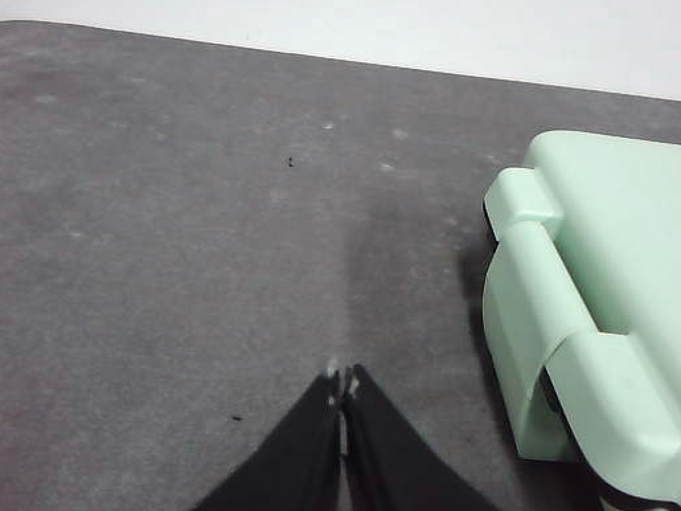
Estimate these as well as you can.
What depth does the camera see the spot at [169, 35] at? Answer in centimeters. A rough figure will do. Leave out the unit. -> 67
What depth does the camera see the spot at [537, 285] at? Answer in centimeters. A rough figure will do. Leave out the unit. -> 24
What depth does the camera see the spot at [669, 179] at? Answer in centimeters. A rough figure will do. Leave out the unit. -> 30
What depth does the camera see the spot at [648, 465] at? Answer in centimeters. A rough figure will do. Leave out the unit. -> 17
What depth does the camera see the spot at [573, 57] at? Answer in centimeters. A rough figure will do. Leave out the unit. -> 69
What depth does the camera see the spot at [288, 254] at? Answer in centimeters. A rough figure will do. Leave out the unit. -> 36
